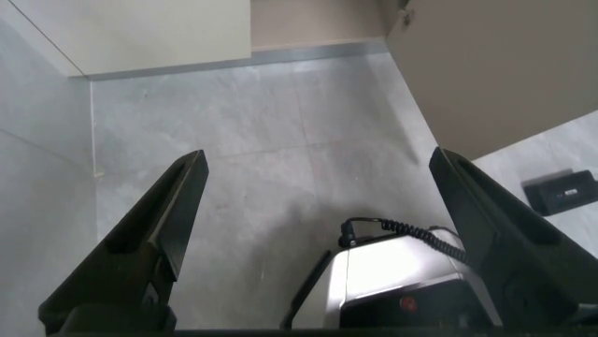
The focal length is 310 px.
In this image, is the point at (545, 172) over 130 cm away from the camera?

no

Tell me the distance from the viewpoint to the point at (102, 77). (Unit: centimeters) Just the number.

80.1

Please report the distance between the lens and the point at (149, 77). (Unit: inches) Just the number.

33.0

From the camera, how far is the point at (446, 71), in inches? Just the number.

25.7

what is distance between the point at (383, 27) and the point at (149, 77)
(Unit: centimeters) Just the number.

64.9

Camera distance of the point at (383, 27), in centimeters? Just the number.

80.7

